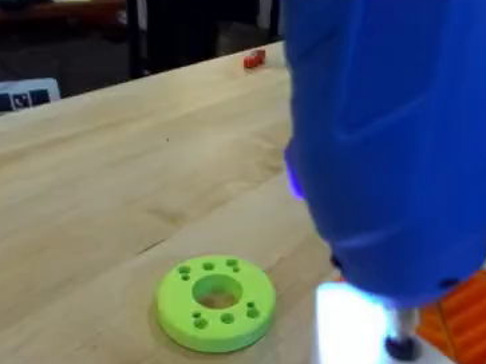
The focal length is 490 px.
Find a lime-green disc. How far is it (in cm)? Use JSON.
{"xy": [214, 303], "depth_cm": 38.1}
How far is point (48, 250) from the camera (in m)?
0.41
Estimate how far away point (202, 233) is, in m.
0.46
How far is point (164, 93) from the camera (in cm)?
71.0
